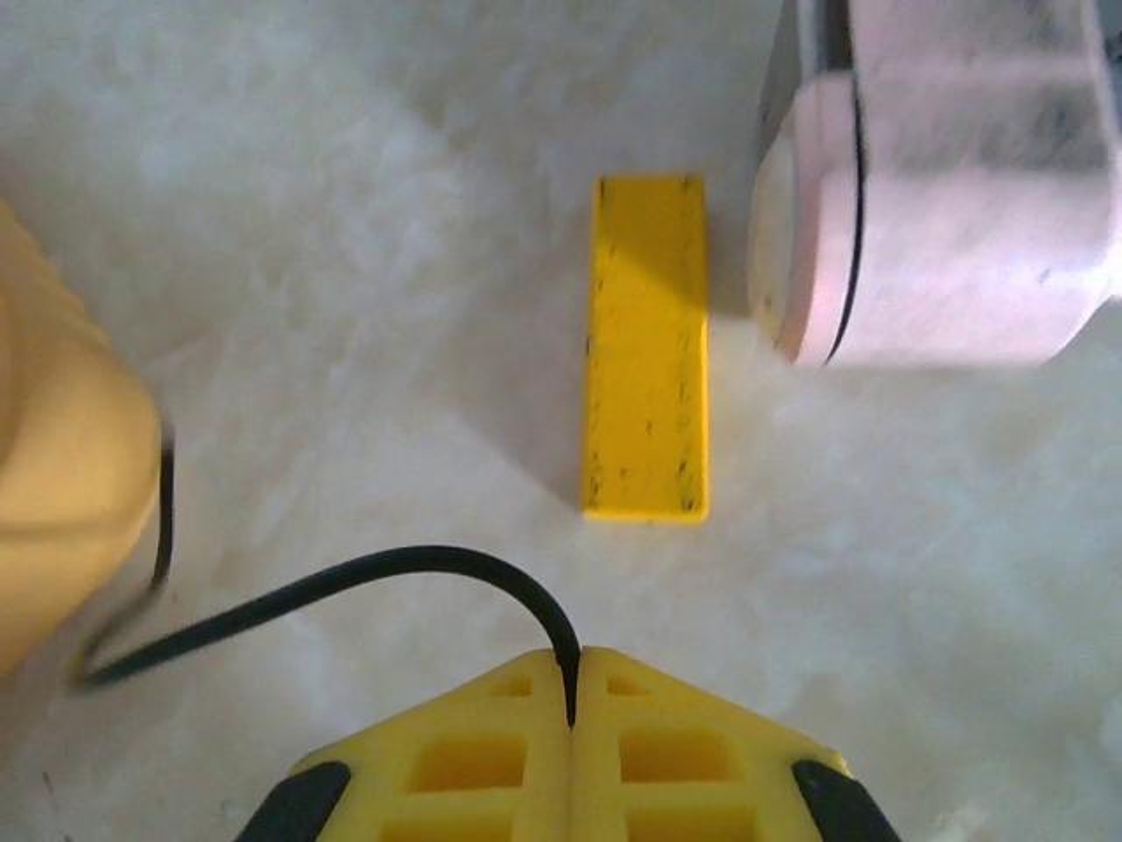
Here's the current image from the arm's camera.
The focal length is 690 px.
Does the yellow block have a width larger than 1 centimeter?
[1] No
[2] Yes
[2] Yes
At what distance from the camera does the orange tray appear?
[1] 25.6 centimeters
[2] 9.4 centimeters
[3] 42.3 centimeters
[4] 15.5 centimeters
[4] 15.5 centimeters
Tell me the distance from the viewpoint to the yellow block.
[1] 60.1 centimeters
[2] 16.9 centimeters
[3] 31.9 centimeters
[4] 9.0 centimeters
[2] 16.9 centimeters
